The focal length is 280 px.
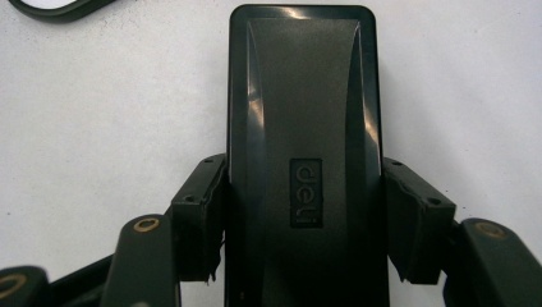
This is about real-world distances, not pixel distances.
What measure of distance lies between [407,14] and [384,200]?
9.3 cm

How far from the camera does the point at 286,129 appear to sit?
7.8 cm

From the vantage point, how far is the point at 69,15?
11.3 centimetres

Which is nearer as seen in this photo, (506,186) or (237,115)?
(237,115)

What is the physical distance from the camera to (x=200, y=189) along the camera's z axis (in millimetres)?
69

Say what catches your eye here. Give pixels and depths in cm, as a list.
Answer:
- eraser (304,128): 7.7 cm

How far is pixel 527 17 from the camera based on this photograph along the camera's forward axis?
0.126 m

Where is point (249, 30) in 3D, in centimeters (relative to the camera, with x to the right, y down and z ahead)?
(-0.6, -3.5, 8.0)

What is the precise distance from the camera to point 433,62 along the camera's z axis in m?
0.122

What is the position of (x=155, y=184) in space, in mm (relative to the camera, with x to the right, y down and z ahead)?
(-45, 12, 109)

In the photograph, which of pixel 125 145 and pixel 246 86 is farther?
pixel 125 145

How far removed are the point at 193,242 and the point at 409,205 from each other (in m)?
0.052

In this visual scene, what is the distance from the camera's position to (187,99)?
113 mm

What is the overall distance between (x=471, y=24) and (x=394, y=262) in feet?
0.383

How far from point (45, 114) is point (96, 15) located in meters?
0.046

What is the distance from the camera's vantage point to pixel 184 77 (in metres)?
0.114

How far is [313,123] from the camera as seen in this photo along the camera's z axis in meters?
0.078
